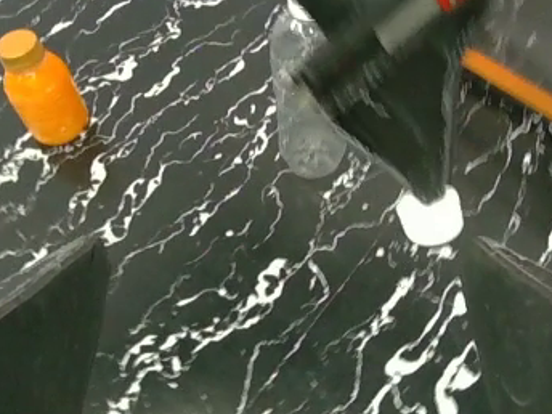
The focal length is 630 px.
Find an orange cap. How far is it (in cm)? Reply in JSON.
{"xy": [20, 50], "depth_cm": 57.4}
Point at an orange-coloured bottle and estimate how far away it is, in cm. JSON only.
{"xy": [45, 98], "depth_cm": 60.4}
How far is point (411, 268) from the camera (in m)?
0.540
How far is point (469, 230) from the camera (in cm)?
55.6
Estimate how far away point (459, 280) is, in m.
0.530
